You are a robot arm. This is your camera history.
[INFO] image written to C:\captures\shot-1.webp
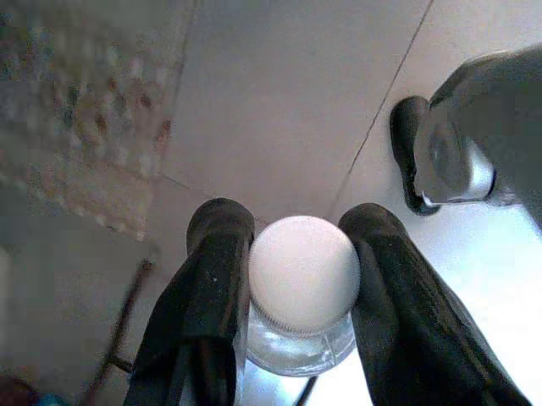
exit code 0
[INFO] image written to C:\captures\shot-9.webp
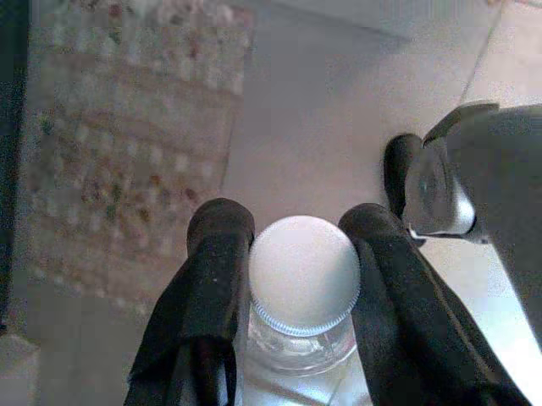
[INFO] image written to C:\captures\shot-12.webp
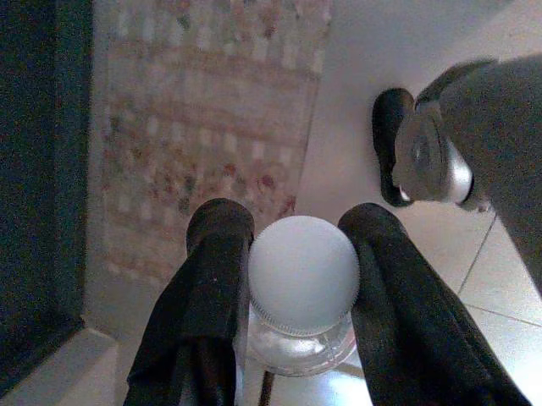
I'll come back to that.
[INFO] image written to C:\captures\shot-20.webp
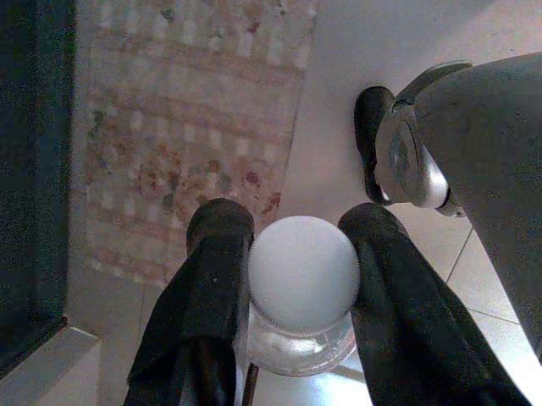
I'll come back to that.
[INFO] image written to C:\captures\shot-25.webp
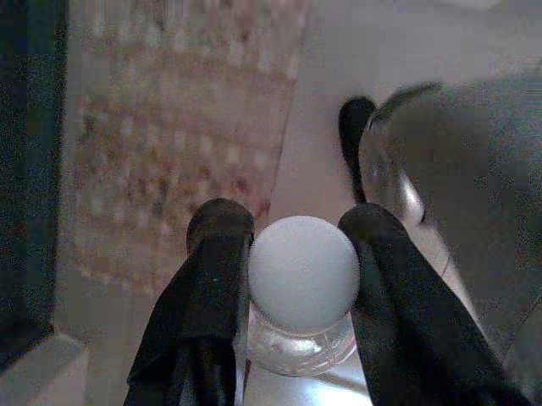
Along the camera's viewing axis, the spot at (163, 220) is 68.7 cm out.
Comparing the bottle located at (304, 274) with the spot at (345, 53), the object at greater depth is the spot at (345, 53).
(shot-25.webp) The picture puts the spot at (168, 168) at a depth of 65.5 cm.
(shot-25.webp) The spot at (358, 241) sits 8.5 cm from the camera.
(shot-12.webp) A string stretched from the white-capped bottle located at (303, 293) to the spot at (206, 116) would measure 59.4 cm.
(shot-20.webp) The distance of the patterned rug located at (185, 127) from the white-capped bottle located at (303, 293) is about 60.2 cm.
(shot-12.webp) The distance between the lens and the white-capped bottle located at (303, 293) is 7.8 cm.
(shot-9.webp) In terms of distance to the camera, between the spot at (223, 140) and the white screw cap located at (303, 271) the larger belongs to the spot at (223, 140).
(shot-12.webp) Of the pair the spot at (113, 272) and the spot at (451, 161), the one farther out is the spot at (113, 272).
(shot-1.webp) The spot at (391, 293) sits 6.4 cm from the camera.
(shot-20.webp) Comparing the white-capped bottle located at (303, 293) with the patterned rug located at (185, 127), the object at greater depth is the patterned rug.
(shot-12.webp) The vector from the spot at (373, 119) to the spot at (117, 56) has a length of 47.4 cm.
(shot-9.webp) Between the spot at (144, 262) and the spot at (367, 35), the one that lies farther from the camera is the spot at (144, 262).
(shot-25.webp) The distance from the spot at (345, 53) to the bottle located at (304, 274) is 54.7 cm.
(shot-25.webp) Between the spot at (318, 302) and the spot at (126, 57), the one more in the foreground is the spot at (318, 302).
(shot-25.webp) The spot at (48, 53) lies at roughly 59.9 cm from the camera.
